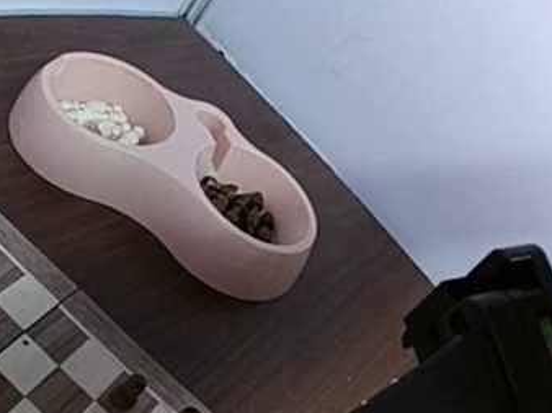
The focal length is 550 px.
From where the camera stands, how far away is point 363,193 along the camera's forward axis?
2.601 ft

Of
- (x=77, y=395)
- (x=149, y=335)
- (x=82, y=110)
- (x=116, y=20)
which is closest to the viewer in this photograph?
(x=77, y=395)

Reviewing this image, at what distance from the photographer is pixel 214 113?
547 millimetres

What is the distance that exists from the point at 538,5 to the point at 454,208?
11.54 inches

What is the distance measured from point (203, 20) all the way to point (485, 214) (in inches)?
21.07

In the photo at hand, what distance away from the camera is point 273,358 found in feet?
1.438

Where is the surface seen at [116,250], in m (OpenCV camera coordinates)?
(-0.125, 0.034, 0.419)

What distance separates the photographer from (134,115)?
1.721ft

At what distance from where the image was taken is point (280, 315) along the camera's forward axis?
0.479 m

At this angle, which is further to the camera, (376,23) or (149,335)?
(376,23)

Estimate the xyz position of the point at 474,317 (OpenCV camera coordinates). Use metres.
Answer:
(0.044, 0.024, 0.115)

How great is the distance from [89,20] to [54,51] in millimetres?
108

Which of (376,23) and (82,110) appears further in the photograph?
(376,23)

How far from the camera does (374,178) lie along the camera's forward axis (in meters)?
0.779

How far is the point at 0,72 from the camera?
1.577ft

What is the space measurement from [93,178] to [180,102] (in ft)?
0.445

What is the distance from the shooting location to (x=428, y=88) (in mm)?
712

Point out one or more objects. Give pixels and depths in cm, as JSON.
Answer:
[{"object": "pink bowl", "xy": [116, 191], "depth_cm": 43.9}]
